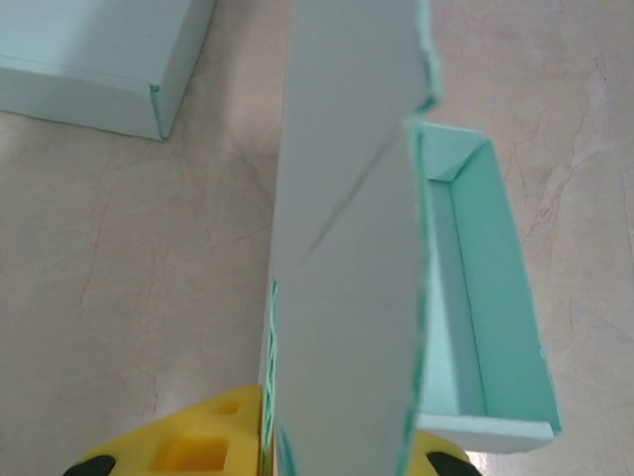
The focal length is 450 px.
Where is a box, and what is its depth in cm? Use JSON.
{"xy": [489, 400], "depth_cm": 19.3}
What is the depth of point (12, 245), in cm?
22.5
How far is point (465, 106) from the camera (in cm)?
28.8
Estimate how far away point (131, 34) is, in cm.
23.5
